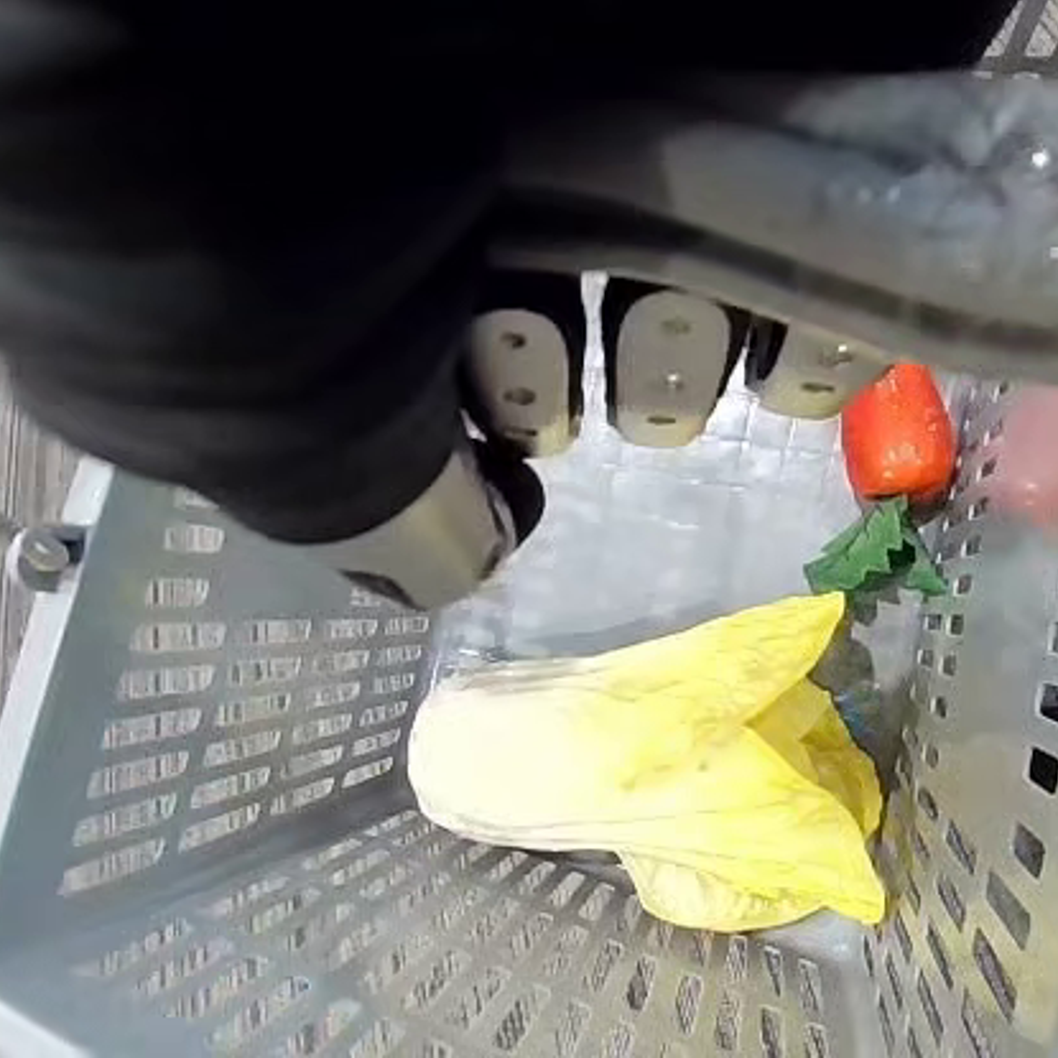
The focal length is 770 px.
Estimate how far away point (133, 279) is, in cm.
5.1
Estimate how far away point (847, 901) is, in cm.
28.0
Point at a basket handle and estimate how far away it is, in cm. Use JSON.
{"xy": [1013, 169], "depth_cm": 5.0}
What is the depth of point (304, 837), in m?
0.32
